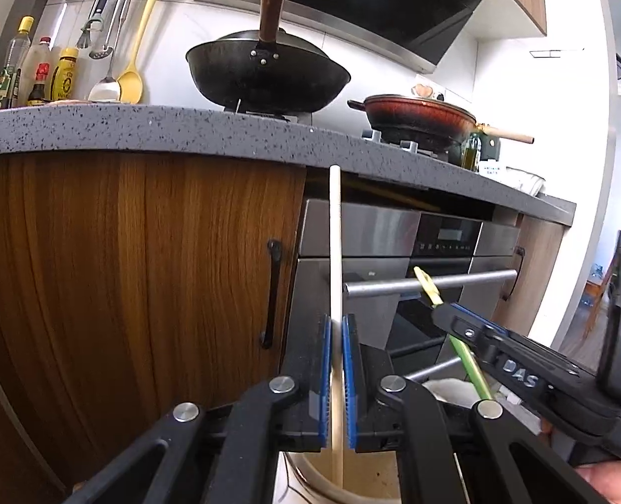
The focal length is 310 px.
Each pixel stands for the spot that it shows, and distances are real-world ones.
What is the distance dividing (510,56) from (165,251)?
4.848 ft

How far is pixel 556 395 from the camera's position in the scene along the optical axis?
91 millimetres

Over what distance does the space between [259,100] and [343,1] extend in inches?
21.49

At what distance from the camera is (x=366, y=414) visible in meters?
0.069

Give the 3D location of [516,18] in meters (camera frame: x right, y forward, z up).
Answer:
(0.791, 0.739, 0.937)

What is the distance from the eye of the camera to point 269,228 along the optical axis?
360 millimetres

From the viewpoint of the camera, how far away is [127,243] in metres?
0.290

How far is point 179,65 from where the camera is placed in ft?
2.233

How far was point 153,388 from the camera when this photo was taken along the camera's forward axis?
35.6cm

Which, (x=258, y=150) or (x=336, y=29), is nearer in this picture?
(x=258, y=150)

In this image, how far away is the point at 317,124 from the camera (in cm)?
92.3

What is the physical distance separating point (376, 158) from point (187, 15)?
757mm

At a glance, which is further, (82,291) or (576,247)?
(576,247)

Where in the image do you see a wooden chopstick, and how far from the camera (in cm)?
(335, 248), 15.1 cm

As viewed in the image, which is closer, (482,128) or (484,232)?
(484,232)

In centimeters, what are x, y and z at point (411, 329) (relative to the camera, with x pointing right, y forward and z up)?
(19.4, 56.1, -15.2)

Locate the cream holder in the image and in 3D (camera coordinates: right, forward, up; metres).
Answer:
(335, 492), at (0.007, 0.084, -0.086)

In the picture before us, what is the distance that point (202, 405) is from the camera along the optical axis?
1.316ft

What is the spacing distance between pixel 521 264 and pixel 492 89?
35.06 inches
